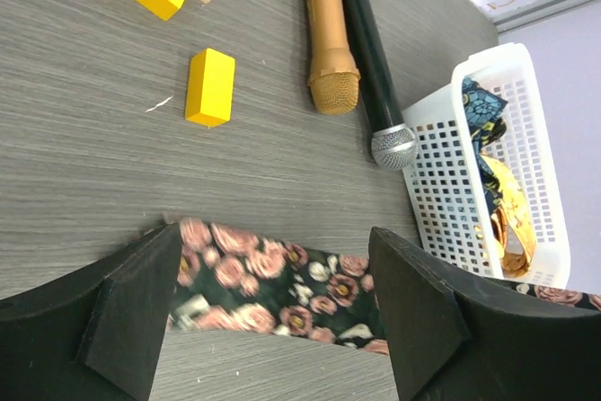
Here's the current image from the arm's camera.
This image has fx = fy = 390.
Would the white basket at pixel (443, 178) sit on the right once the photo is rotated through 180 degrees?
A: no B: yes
A
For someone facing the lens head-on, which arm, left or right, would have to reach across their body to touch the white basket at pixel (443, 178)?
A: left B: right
B
